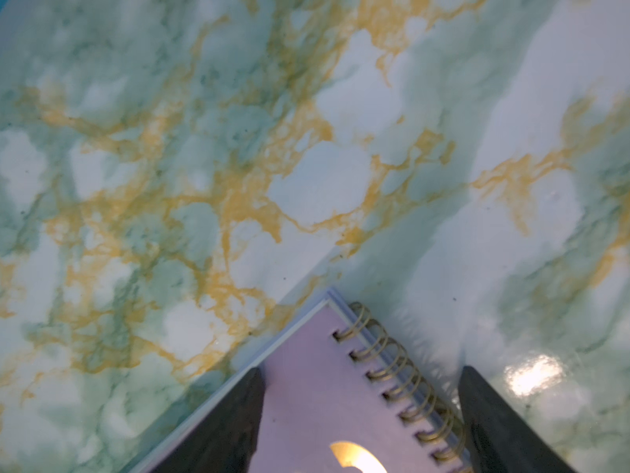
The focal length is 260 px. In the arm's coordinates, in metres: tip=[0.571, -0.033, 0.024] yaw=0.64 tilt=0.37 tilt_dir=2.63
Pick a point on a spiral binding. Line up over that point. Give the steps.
Spiral binding: pixel (403, 391)
Where the gripper would land: (357, 374)
Offset right in the picture ≈ 0.017 m
Offset up in the picture ≈ -0.004 m
Picture right, in the arm's axes = (cos(yaw), sin(yaw)) = (cos(0.64), sin(0.64)) = (0.802, 0.597)
Picture up, in the arm's axes = (-sin(yaw), cos(yaw)) = (-0.597, 0.802)
Move = offset right * picture right + offset up * picture up = 0.017 * (0.802, 0.597) + (-0.004) * (-0.597, 0.802) = (0.016, 0.007) m
Target = tip + move = (0.571, -0.033) + (0.016, 0.007) = (0.587, -0.026) m
Distance to move = sqrt(0.016^2 + 0.007^2) = 0.017 m
Lined up to begin with (within 0.02 m)? 0.017 < 0.02, so yes
